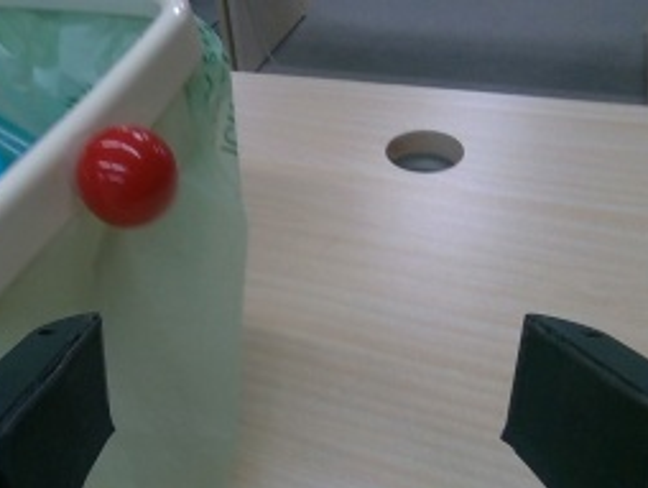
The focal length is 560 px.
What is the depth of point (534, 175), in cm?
33.7
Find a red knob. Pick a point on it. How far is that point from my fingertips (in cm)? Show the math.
Where the fingertips would meet: at (300, 339), depth ≈ 11.2 cm
Red knob: at (126, 177), depth ≈ 13.1 cm
Ahead = object depth - fingertip depth = 13.1 - 11.2 = 1.9 cm
Right of the fingertips ≈ -4.0 cm
Down from the fingertips ≈ -3.7 cm
Straight-line distance = sqrt(ahead^2 + right^2 + down^2) = sqrt(1.9^2 + (-4.0)^2 + (-3.7)^2) = 5.8 cm
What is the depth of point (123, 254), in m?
0.165
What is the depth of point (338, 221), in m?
0.329
